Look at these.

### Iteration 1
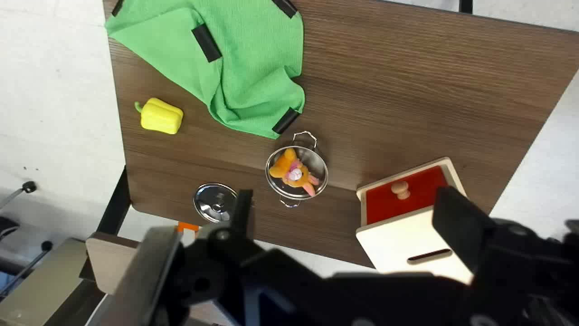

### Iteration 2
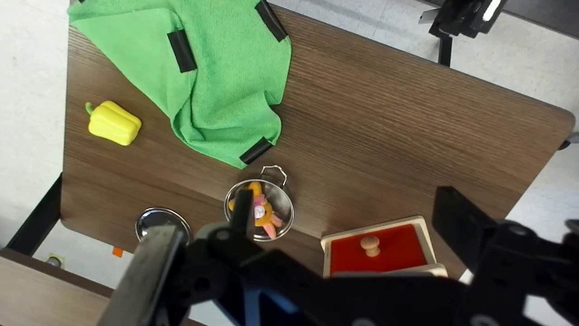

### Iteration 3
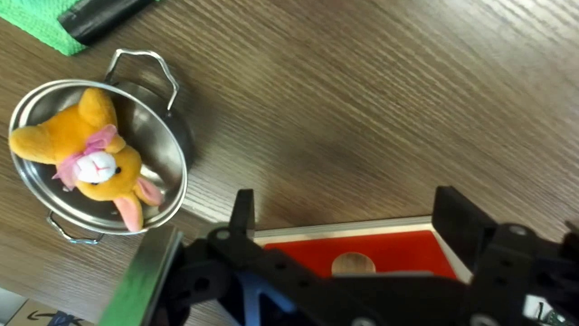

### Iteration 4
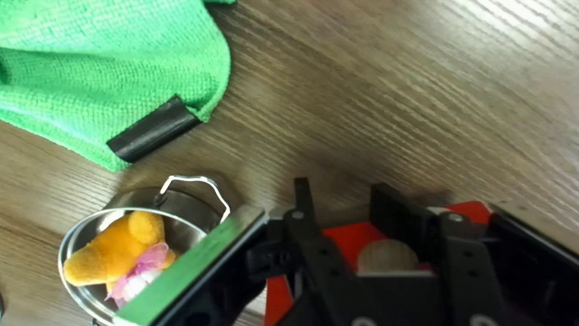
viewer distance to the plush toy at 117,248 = 181 mm.
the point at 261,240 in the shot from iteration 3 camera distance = 237 mm.
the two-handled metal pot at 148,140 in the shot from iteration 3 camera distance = 220 mm.
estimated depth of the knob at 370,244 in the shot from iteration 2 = 408 mm.
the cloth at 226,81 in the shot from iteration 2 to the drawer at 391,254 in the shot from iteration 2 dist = 304 mm.
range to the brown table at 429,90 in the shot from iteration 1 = 452 mm.
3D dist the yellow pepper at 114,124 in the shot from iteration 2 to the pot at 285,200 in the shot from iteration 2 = 263 mm.
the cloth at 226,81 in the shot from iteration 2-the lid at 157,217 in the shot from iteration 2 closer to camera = The cloth.
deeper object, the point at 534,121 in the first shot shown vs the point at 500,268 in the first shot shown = The point at 534,121 in the first shot shown.
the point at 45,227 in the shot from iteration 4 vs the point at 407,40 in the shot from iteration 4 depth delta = 59 mm.
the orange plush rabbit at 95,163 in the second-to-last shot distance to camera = 182 mm.
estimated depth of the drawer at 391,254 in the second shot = 408 mm.
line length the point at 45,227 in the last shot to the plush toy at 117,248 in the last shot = 75 mm.
